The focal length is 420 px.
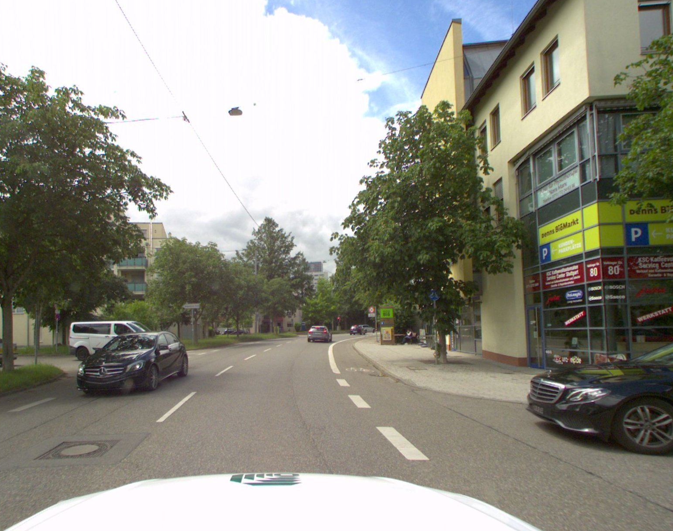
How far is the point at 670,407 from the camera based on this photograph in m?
5.51

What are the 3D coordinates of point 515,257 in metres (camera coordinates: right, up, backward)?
(5.73, 0.15, -15.55)

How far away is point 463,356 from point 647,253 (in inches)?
372

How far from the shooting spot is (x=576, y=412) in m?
5.77

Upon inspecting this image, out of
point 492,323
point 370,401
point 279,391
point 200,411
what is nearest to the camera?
point 200,411

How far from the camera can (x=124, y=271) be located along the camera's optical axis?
44.9 m

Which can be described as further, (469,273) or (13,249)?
(469,273)

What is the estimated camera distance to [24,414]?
691 cm

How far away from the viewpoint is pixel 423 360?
2117 centimetres

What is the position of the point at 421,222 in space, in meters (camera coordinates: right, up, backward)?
(2.89, 1.46, -16.41)

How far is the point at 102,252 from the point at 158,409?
830cm

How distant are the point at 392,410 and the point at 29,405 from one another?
24.7ft

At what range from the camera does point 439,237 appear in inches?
657

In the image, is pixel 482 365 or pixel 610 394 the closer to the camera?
pixel 610 394

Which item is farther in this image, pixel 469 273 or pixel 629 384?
pixel 469 273

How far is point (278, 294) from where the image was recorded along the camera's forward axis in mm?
57479

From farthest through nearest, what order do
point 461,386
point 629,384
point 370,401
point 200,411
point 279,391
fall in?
1. point 461,386
2. point 279,391
3. point 370,401
4. point 200,411
5. point 629,384

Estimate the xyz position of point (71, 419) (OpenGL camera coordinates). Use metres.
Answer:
(-4.60, -2.62, -6.39)

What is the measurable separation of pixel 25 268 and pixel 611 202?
16425 millimetres

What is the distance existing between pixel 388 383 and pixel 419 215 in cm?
758

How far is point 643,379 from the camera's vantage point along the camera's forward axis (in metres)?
5.61

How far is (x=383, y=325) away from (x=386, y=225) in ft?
58.5

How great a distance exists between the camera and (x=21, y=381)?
10297 millimetres
